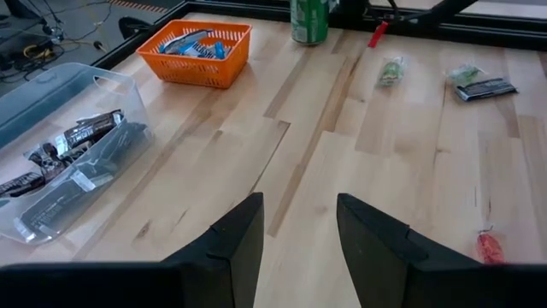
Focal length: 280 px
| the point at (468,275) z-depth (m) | 0.044 |
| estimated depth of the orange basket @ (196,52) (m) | 0.417 |
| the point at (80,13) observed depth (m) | 3.063 |
